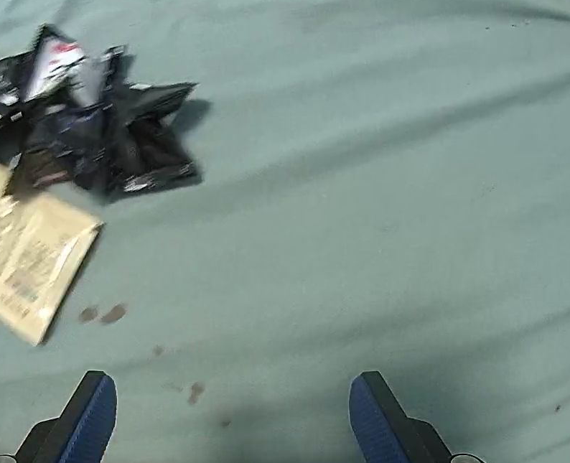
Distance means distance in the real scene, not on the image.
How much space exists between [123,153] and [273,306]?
0.12 meters

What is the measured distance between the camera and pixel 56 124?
221 millimetres

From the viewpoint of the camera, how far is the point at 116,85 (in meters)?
0.24

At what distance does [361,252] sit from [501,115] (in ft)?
0.48

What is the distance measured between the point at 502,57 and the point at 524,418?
252 millimetres

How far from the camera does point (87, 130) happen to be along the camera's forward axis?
22.6 cm

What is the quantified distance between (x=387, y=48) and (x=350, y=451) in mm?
252

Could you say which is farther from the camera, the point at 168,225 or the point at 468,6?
the point at 468,6

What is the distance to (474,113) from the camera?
27.5cm

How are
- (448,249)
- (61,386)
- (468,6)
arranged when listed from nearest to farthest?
(61,386) → (448,249) → (468,6)

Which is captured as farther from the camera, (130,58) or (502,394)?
(130,58)

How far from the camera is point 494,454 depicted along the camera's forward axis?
0.21 m

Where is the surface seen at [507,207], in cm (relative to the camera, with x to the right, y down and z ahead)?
(14.1, -1.6, 25.7)

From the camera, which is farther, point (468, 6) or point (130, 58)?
point (468, 6)

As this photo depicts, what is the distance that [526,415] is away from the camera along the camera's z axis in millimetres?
221

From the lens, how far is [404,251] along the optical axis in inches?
9.53

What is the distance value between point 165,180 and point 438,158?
0.16m

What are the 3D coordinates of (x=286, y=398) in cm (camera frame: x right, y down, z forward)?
(0.2, 8.4, 21.4)

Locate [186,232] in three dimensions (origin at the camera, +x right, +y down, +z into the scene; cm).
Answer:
(-5.3, 0.0, 23.5)

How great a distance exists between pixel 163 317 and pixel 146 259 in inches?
1.29

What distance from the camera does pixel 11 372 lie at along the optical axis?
203mm

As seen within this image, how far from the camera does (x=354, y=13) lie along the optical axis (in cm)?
29.1

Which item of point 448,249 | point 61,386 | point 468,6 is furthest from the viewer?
point 468,6
